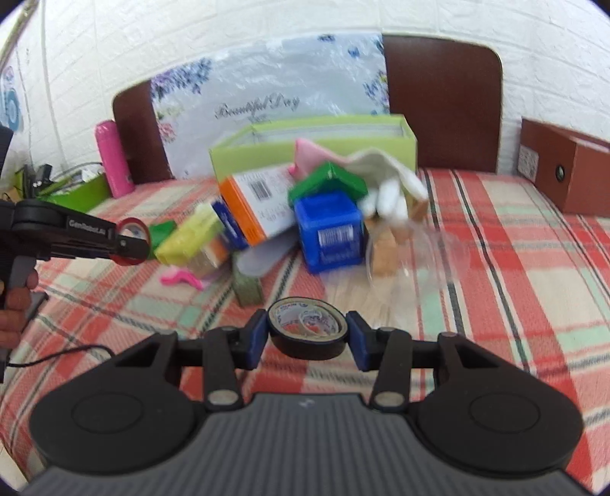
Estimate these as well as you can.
What's the spatial distance between point 170,363 and the desk seen at 533,267?
32cm
Which of point 304,350 and the desk seen at 533,267 is the camera farther from?
the desk seen at 533,267
camera to point 177,116 distance pls
50cm
distance camera point 63,233
13cm
Tell me if point 193,105 is farther away than point 352,209. Reply YES or NO.
YES
the depth at point 170,363?
7cm
